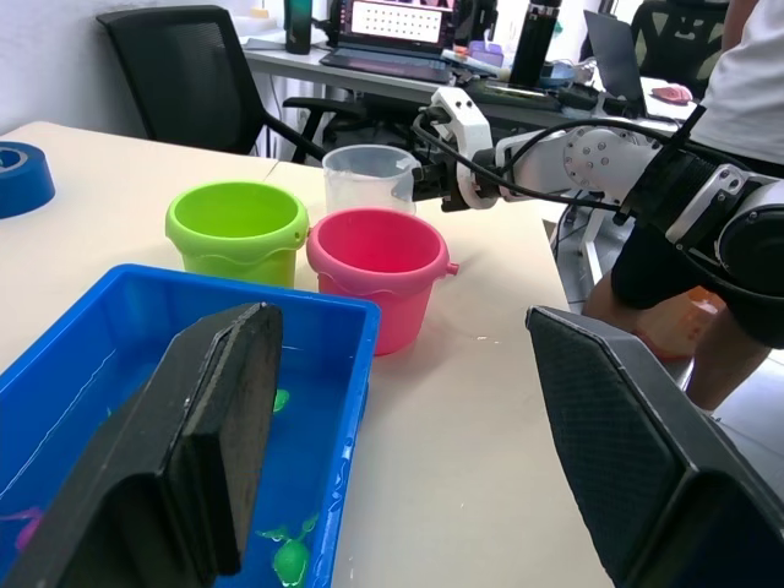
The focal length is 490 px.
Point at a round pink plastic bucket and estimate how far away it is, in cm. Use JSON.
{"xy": [382, 256], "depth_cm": 46.5}
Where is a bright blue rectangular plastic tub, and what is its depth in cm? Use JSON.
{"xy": [104, 346], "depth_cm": 34.0}
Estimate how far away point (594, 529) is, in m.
0.07
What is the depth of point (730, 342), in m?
1.00
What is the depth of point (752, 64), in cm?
76.0
